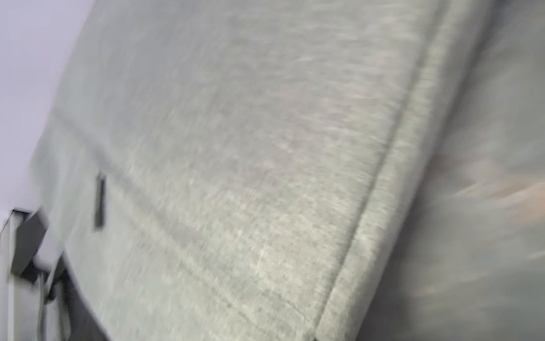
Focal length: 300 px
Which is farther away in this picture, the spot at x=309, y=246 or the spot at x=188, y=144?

The spot at x=188, y=144

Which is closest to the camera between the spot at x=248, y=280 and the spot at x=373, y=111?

The spot at x=373, y=111

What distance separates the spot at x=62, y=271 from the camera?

253 millimetres

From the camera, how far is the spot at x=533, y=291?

62 millimetres

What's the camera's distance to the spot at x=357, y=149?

83 millimetres

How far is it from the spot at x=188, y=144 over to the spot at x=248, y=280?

66 millimetres

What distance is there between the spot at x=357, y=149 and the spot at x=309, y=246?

31 millimetres

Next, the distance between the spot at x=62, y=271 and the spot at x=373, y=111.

269 millimetres

